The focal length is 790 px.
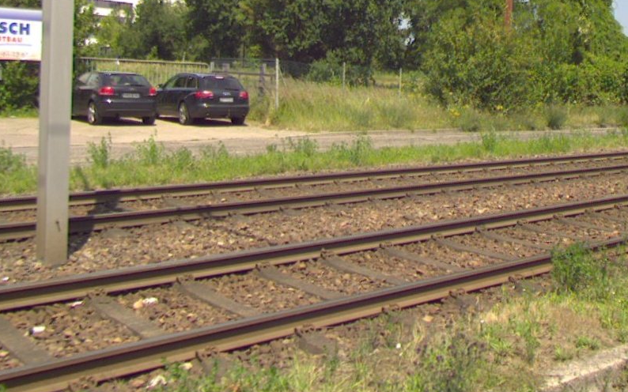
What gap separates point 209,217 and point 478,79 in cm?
2060

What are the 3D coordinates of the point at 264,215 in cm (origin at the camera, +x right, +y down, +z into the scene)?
(-54, 20, 888)

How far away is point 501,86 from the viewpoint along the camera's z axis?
27.5 m

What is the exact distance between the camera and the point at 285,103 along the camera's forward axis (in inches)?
889

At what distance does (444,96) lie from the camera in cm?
2770

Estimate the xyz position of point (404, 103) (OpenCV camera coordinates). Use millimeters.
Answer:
(2882, -2794, 24583)

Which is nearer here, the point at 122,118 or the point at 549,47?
the point at 122,118

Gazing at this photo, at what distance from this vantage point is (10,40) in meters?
23.3

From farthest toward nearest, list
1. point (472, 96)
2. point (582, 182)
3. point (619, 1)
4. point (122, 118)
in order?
point (619, 1), point (472, 96), point (122, 118), point (582, 182)

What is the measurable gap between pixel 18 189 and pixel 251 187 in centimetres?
294

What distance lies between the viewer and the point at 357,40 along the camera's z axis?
71310mm

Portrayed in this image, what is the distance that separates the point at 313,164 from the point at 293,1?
54908 mm

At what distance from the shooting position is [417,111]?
2568 cm

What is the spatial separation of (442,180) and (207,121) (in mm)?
12892

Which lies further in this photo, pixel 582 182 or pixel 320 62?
pixel 320 62

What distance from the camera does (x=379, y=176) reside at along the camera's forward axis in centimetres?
1221

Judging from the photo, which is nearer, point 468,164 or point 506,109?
point 468,164

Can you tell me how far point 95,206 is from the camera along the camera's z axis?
922cm

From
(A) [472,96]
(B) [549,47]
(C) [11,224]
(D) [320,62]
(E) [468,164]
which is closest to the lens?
(C) [11,224]

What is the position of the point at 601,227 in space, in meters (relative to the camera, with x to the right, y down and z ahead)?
(3.23, 0.33, 8.81)

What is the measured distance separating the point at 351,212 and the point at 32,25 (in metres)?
17.8

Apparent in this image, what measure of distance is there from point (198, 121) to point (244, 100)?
2.41 m

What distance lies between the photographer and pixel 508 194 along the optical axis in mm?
10866
